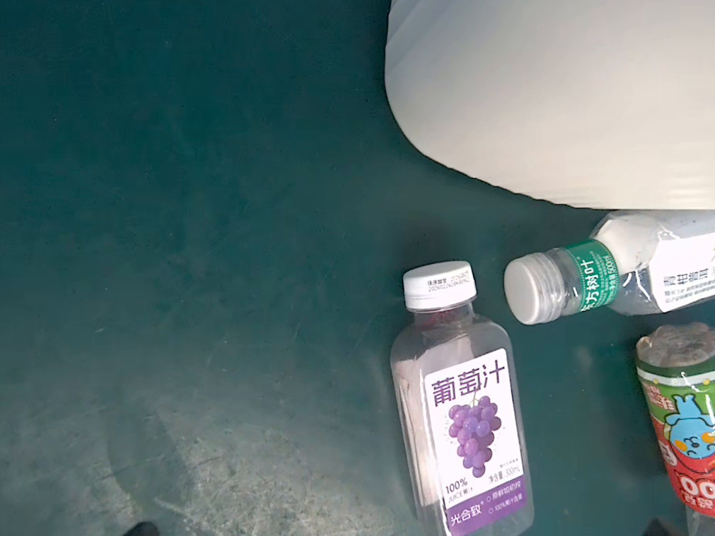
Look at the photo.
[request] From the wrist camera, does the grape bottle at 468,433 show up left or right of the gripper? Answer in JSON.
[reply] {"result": "right"}
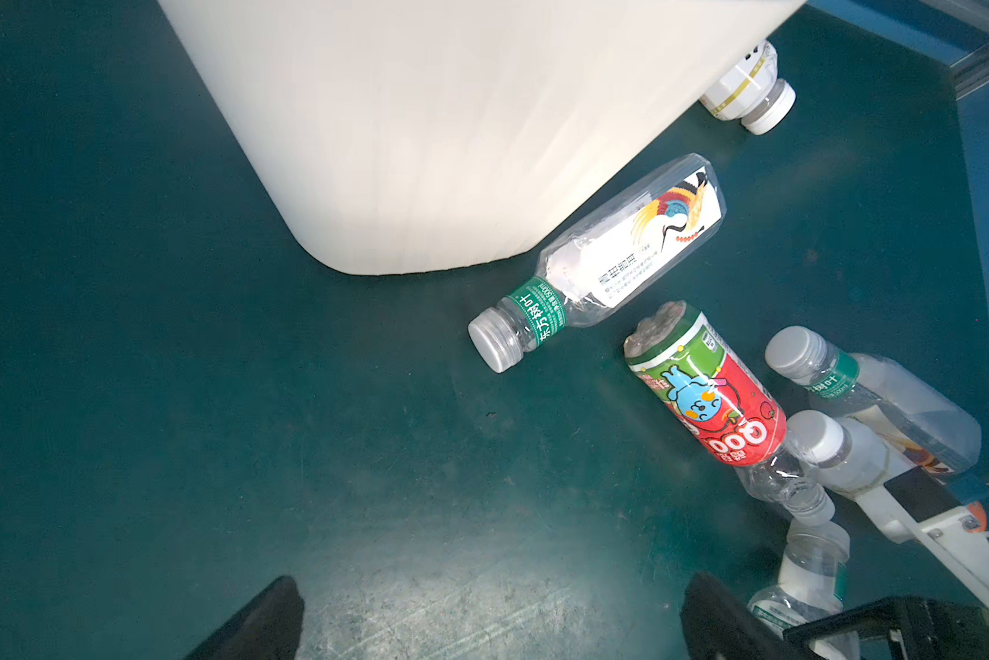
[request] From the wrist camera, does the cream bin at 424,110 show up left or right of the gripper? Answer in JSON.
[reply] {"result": "left"}
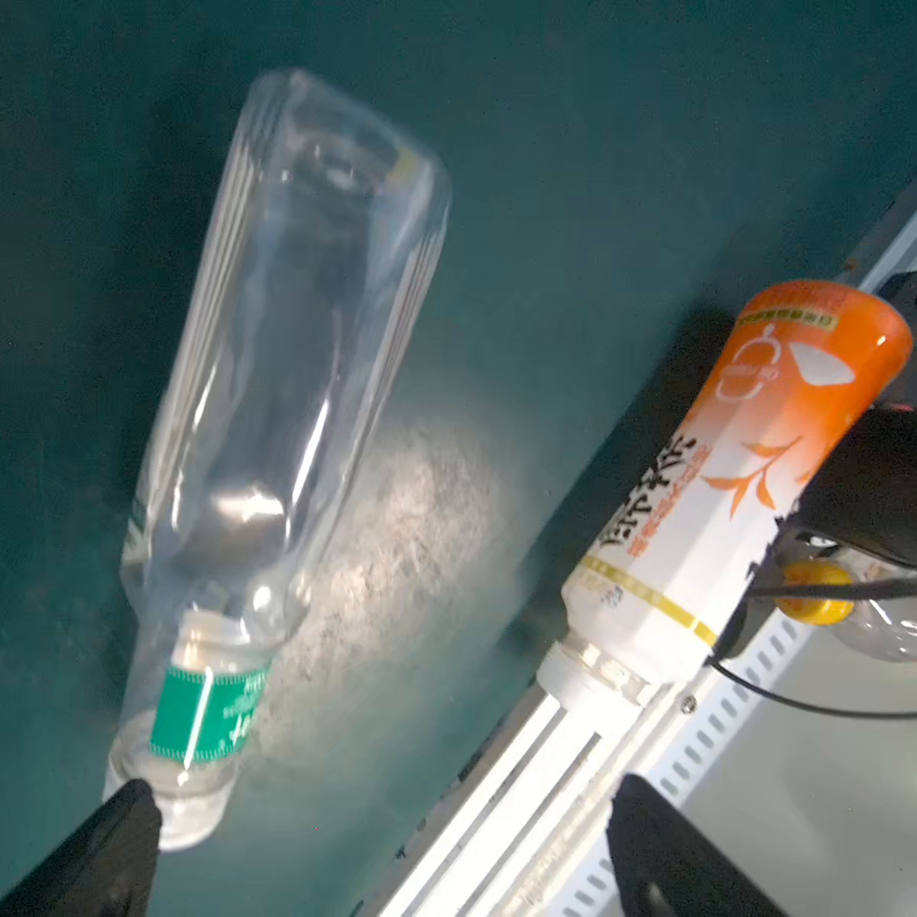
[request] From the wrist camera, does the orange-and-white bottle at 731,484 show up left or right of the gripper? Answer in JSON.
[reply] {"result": "right"}
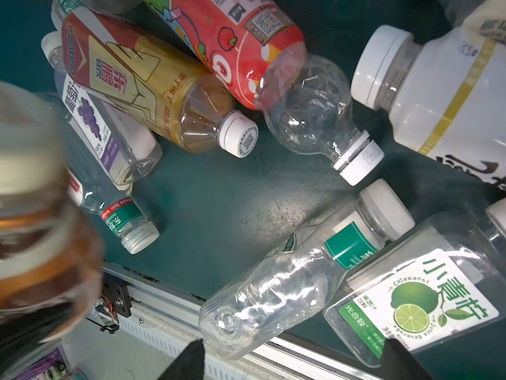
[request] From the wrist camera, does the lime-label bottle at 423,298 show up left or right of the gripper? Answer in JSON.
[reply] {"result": "right"}
